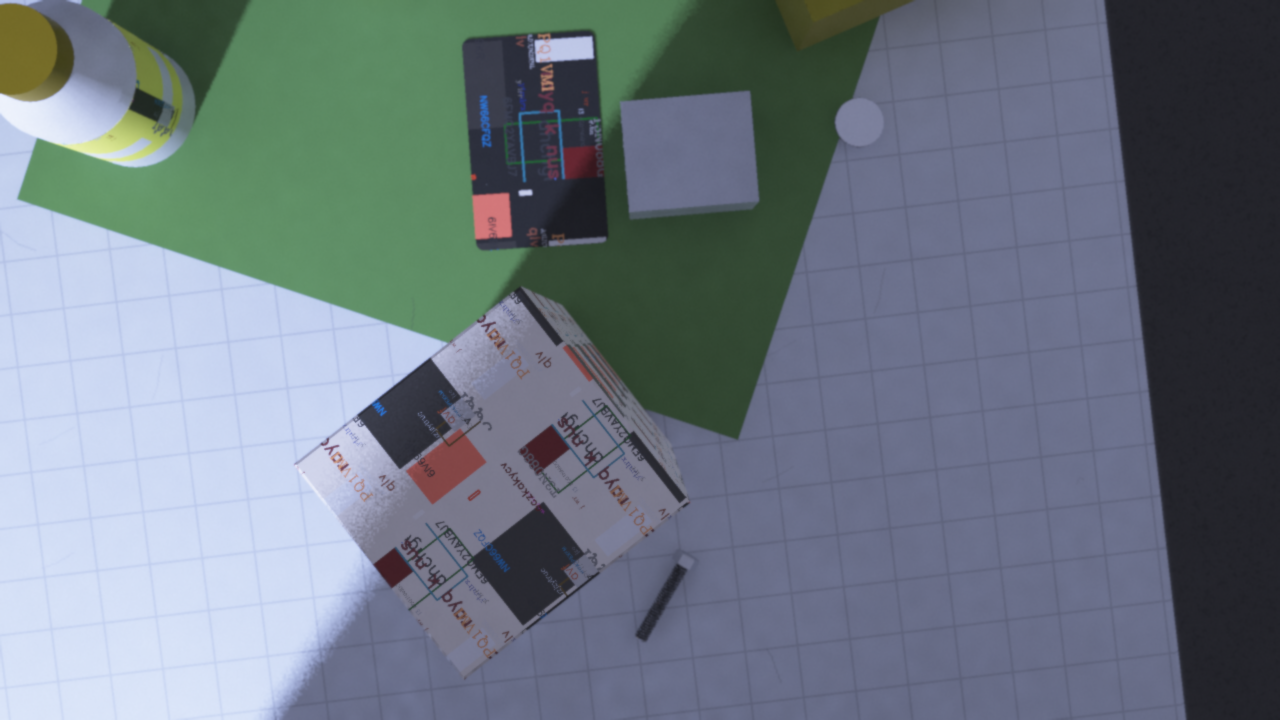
> Of the spot at pixel x=635, y=157 and the box at pixel x=498, y=477, which one is farther from the camera?
the spot at pixel x=635, y=157
> Give the depth of the bolt at pixel x=666, y=592 relative to the camera.
approximately 53 cm
> How long would a straight line from the spot at pixel x=635, y=157 to the card at pixel x=535, y=140 be?
approximately 5 cm
> Say how far the block at pixel x=689, y=155 is from the box at pixel x=498, y=477.
approximately 20 cm
> Could you check if the card at pixel x=535, y=140 is closer to the camera than 80 cm? Write 1 for yes and 0 for no.
1
> depth from camera for the spot at pixel x=527, y=541
approximately 34 cm
> Looking at this photo, what's the depth of the block at pixel x=689, y=155?
approximately 50 cm
> Along the viewing direction, how far away is the spot at pixel x=376, y=583?
approximately 53 cm
